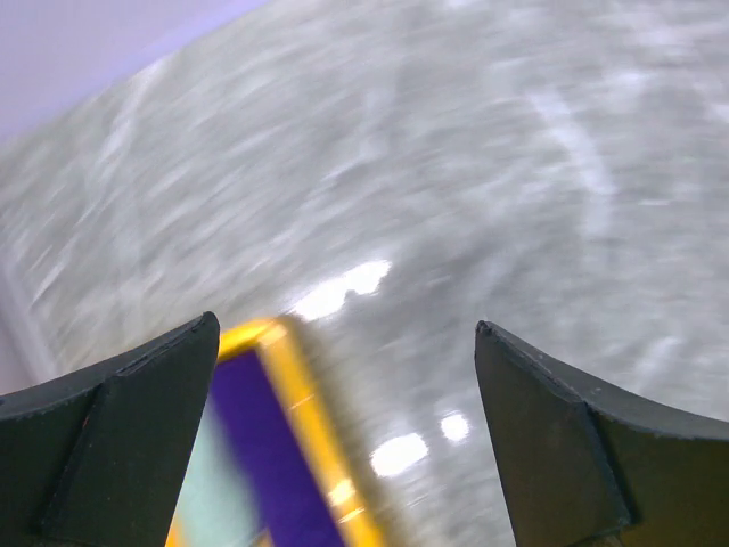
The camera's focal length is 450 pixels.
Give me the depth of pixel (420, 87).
~14.2 inches
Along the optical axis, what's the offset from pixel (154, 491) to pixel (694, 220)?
~9.4 inches
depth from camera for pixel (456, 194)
~14.1 inches
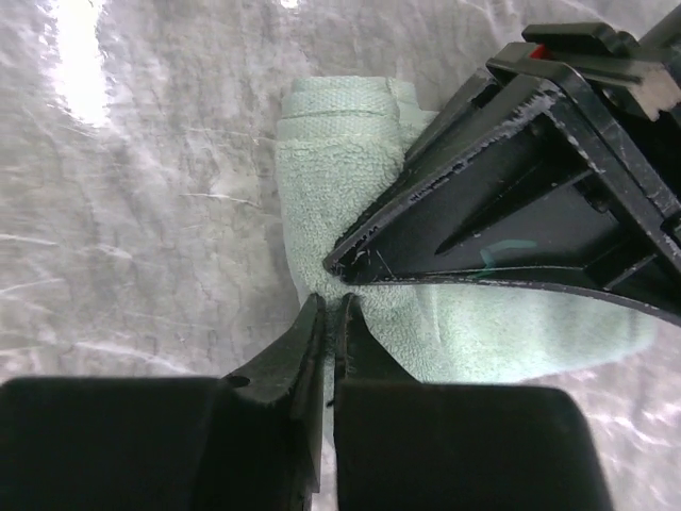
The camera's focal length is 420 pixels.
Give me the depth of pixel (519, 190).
~4.6 inches
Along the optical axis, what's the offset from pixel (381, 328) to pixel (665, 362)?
~4.4 inches
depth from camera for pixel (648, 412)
~10.4 inches
